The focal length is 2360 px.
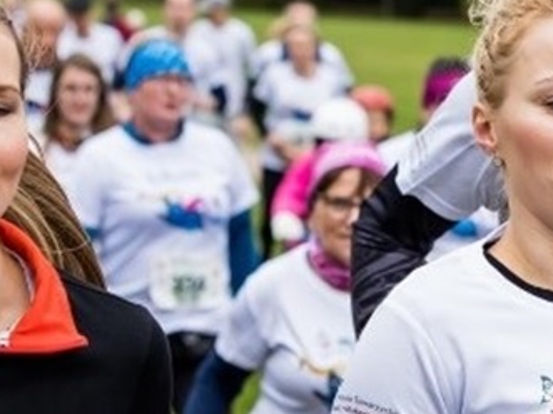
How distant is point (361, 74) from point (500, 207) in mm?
40831

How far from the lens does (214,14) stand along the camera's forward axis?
2374 cm

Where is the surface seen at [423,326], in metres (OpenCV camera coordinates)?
(0.20, 0.16, 3.23)

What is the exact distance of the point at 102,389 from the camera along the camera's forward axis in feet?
11.0

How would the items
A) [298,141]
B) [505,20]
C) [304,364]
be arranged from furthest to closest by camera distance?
[298,141] → [304,364] → [505,20]

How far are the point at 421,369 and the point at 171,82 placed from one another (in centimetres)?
642

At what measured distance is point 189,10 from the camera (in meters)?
21.8

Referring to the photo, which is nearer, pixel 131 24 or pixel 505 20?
pixel 505 20

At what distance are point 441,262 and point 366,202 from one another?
1.30 m

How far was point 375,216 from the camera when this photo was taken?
181 inches

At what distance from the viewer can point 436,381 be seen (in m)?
3.20

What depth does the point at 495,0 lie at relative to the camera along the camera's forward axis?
3512 mm

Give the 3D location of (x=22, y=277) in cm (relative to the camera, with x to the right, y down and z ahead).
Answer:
(-37, 10, 348)

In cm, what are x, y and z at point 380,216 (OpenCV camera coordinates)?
(20, 2, 459)

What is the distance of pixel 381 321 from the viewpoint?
10.7 feet

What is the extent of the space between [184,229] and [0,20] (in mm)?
6090

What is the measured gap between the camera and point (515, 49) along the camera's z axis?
3.34 meters

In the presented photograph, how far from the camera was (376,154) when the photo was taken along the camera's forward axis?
286 inches

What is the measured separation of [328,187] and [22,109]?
3667mm

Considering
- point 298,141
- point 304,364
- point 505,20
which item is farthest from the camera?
point 298,141

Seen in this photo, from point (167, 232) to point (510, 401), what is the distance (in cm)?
635
